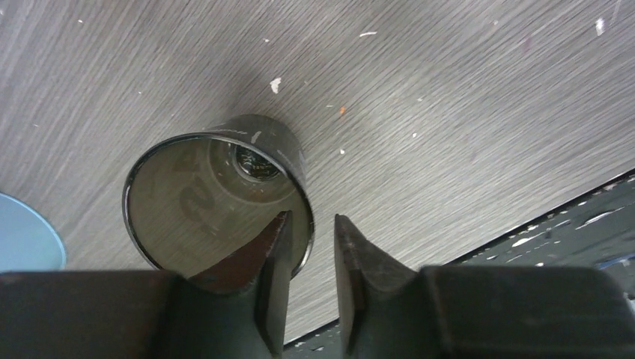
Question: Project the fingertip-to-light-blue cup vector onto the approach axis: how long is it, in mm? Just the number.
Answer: 52

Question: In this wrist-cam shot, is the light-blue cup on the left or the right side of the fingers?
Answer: left

